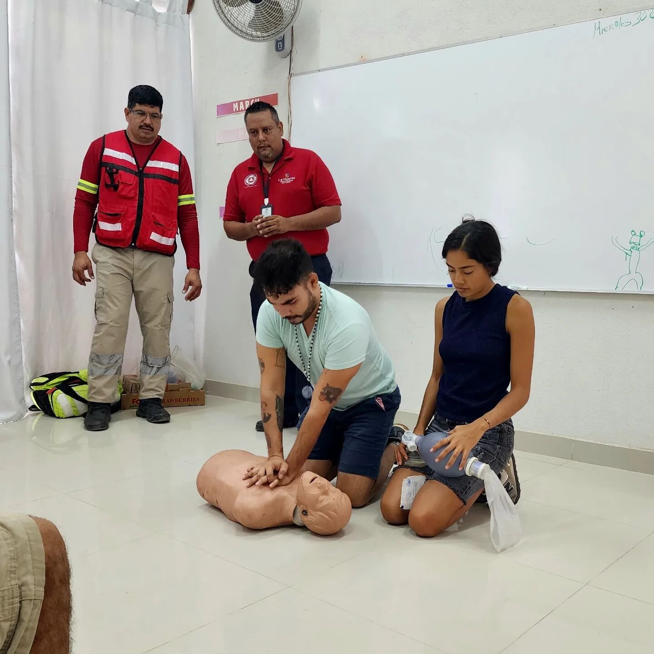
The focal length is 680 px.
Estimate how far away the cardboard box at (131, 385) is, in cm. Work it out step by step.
Edges: (131, 374), (131, 393)
Real size ≈ 10.9 cm
Apparent size = 393 - 374 = 19 px
Depth = focal length × real size / apparent size = 680 × 10.9 / 19 = 390.1 cm
